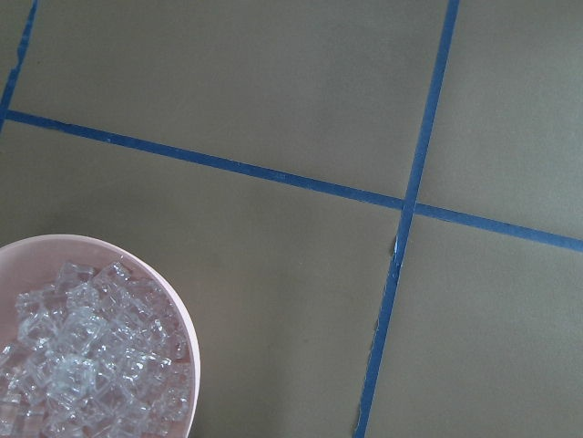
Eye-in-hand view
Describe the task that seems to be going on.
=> No clear action is visible, so the task can't be told from this view.
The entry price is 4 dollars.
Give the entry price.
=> 4 dollars
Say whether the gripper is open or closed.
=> Can't tell; no gripper in view
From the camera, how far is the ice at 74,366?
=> ~12.9 inches
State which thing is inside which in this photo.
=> Clear, chunky pieces that look like ice are in a pale pink round container.
